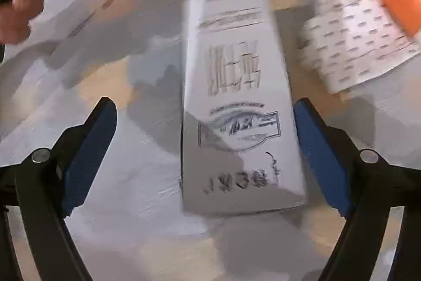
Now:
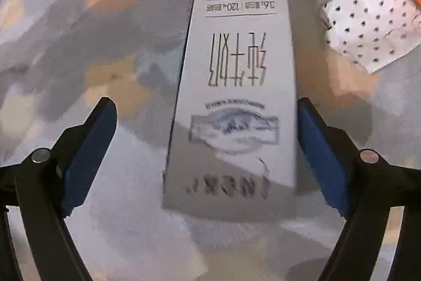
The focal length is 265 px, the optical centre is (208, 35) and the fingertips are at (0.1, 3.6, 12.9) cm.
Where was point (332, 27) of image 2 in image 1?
[308, 45]
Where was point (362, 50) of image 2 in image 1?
[334, 69]
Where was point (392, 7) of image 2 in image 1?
[374, 29]
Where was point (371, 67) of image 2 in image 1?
[338, 86]
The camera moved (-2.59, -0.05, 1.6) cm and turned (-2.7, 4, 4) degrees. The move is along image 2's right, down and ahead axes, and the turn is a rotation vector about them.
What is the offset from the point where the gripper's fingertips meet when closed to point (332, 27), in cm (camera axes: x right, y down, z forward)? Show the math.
Same point in image 1: (308, 45)
Lens distortion: too large to triangulate
Estimated depth ≈ 16.0 cm
Right of the camera ≈ 8.2 cm
Down from the camera ≈ -0.5 cm
Offset = (right, down, depth) - fingertips = (8.2, -0.5, 16.0) - (0.1, 3.6, 12.9) = (8.1, -4.1, 3.1) cm
Between the fingers? no
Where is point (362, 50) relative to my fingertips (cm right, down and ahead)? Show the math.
Same point in image 1: (334, 69)
Lens distortion: too large to triangulate
Estimated depth ≈ 14.4 cm
Right of the camera ≈ 9.6 cm
Down from the camera ≈ 0.9 cm
Offset = (right, down, depth) - fingertips = (9.6, 0.9, 14.4) - (0.1, 3.6, 12.9) = (9.5, -2.7, 1.5) cm
Between the fingers? no
